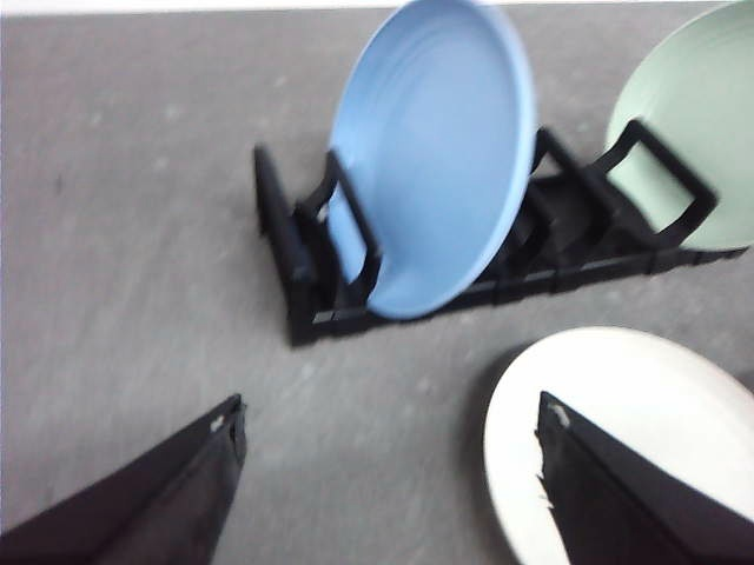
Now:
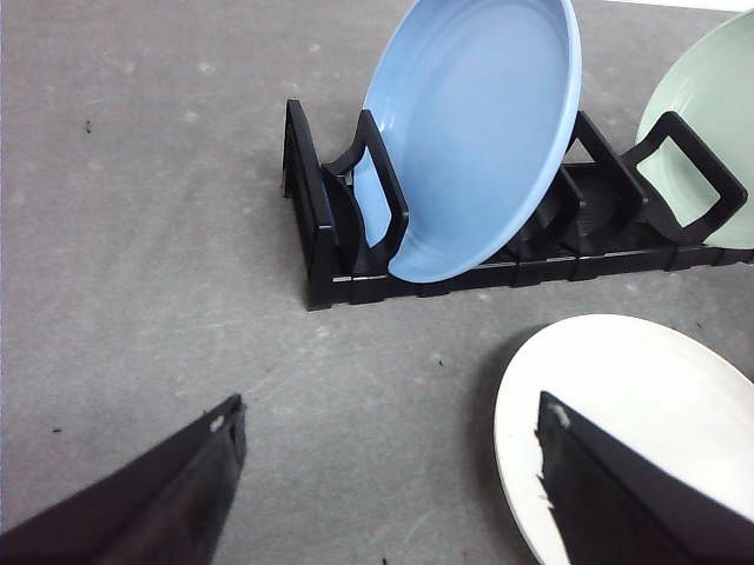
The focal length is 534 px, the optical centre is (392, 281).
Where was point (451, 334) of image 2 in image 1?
[437, 361]
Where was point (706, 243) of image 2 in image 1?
[683, 245]
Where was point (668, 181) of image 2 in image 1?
[641, 187]
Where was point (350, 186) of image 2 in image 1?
[323, 224]
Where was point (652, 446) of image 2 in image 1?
hidden
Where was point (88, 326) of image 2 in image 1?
[72, 389]
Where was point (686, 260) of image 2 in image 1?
[665, 263]
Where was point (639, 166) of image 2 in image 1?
[610, 174]
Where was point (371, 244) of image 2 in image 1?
[349, 280]
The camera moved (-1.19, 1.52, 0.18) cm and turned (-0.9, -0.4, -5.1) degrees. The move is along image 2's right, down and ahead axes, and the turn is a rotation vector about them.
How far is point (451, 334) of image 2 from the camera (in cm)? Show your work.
Match in image 1: (437, 361)
Lens distortion: small
With the camera's turn undone = (437, 361) rotated by (0.9, 0.4, 5.1) degrees = (434, 356)
Parallax in y = 356 - 334 = 22 px
Pixels from centre = 356 - 281 = 75 px
Depth = (focal length × move down - pixels from centre × move ahead) / parallax = (534 × 1.52 - 75 × 0.18) / 22 = (811.68 - 13.5) / 22 = 798.18 / 22 = 36.3 cm
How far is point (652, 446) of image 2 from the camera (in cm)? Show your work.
Match in image 1: hidden, so can't triangulate
Depth by eye ≈ 34.0 cm
